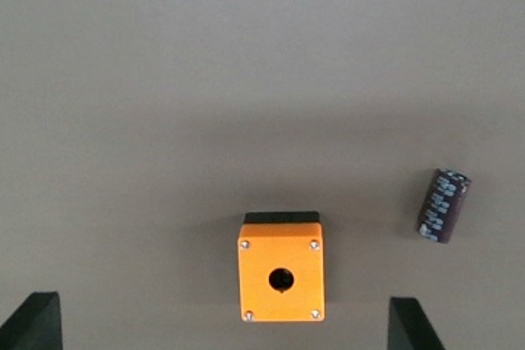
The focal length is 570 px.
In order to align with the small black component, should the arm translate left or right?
right
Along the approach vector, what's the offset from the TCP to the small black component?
32.9 cm
